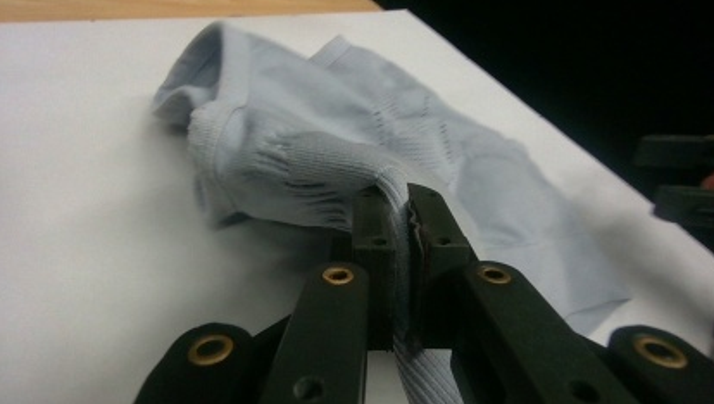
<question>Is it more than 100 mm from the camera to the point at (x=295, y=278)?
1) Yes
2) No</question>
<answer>1)</answer>
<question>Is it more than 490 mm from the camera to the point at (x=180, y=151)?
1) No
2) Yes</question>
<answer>1)</answer>
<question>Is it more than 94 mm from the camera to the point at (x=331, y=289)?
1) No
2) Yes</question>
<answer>1)</answer>
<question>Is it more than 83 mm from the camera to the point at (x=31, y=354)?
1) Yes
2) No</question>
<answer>1)</answer>
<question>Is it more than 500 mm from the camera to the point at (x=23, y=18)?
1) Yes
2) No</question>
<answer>2)</answer>
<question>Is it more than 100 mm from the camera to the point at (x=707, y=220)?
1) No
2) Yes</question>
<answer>2)</answer>
